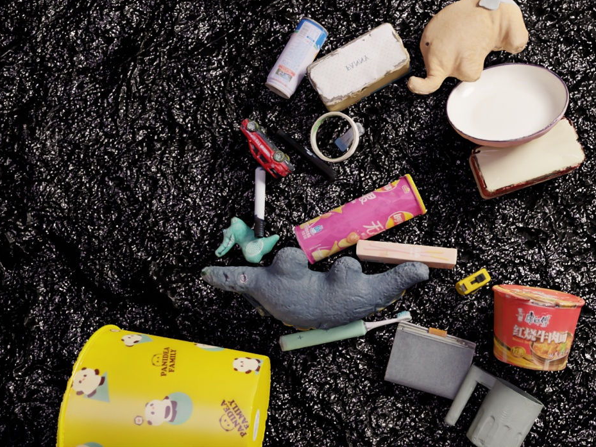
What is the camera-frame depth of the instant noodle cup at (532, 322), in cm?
91.0
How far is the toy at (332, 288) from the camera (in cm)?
94.3
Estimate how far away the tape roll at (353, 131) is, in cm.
101.4
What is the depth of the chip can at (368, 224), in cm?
97.6
